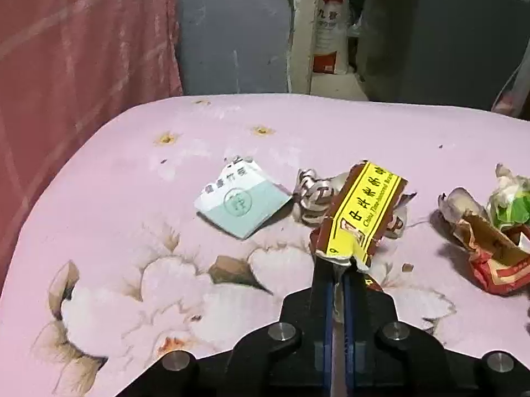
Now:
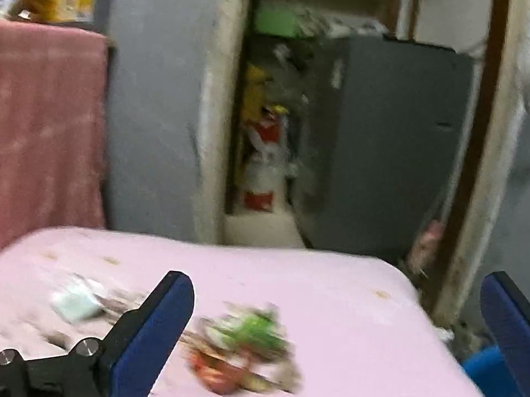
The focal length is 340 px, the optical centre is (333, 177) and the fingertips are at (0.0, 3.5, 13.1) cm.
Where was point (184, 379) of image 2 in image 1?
[453, 284]
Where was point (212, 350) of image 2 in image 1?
[505, 237]
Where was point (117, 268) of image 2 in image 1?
[275, 140]
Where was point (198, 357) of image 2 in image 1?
[481, 249]
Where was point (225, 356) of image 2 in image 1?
[514, 242]
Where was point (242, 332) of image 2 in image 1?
[518, 210]
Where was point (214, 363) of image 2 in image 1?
[500, 254]
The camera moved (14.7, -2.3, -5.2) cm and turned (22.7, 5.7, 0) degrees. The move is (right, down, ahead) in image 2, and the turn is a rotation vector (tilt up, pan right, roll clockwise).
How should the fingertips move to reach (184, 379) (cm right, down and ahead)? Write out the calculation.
Same point in image 1: (453, 284)
Lens distortion: too large to triangulate
Estimated depth ≈ 18.3 cm
Right of the camera ≈ -10.0 cm
Down from the camera ≈ 13.6 cm
From the fingertips = (right, down, depth) − fingertips = (-10.0, 13.6, 18.3) − (0.0, 3.5, 13.1) = (-10.0, 10.1, 5.2) cm
Between the fingers? no
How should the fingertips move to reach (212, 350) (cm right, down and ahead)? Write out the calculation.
Same point in image 1: (505, 237)
Lens distortion: too large to triangulate
Estimated depth ≈ 19.2 cm
Right of the camera ≈ -7.9 cm
Down from the camera ≈ 11.3 cm
From the fingertips = (right, down, depth) − fingertips = (-7.9, 11.3, 19.2) − (0.0, 3.5, 13.1) = (-7.9, 7.8, 6.1) cm
Between the fingers? no
